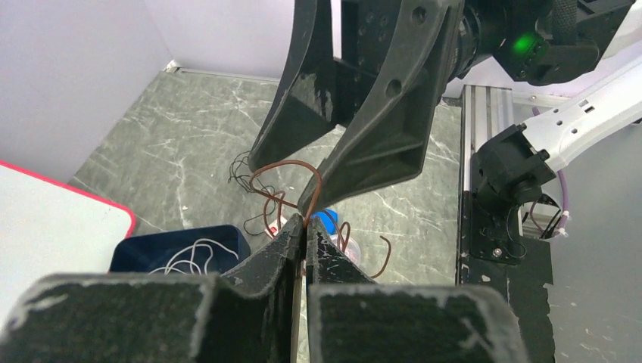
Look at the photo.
### Quick one: depth of point (347, 244)?
Looking through the camera, point (347, 244) is about 46 cm away.

### Looking at this photo, would you say point (111, 240) is nearer to the camera than point (89, 169)?
Yes

### From where the camera sits, does point (39, 223) lie nearer than point (257, 80)?
Yes

### Assess if point (107, 166) is at a larger distance from the camera than point (17, 275).
Yes

### How much distance lies between point (111, 240) and point (347, 244), point to point?
The actual distance between point (111, 240) and point (347, 244) is close to 35 cm.

